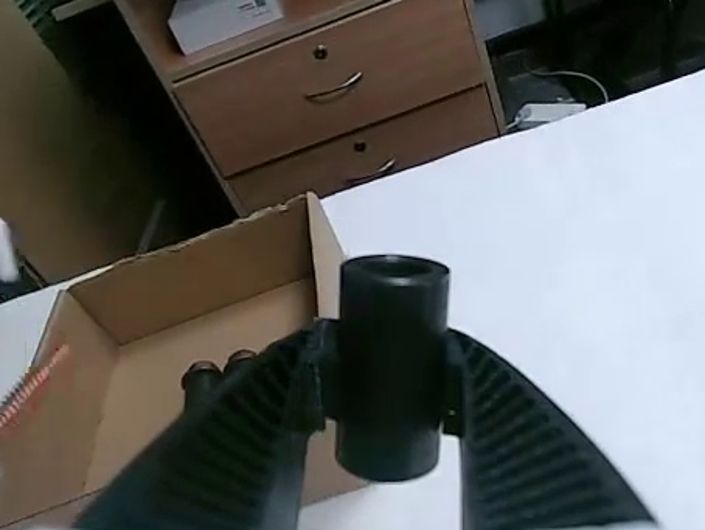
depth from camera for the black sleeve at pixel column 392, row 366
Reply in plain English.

The camera depth at the black sleeve at pixel column 392, row 366 is 12.9 cm.

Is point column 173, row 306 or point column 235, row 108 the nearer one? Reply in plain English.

Of point column 173, row 306 and point column 235, row 108, the shallower in depth is point column 173, row 306.

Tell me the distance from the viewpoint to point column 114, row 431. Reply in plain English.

The depth of point column 114, row 431 is 35.1 cm.

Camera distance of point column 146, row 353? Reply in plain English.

From where the picture was taken, point column 146, row 353 is about 38.4 cm away.

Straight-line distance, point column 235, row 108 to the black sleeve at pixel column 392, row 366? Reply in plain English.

Point column 235, row 108 and the black sleeve at pixel column 392, row 366 sit about 89.6 cm from each other.

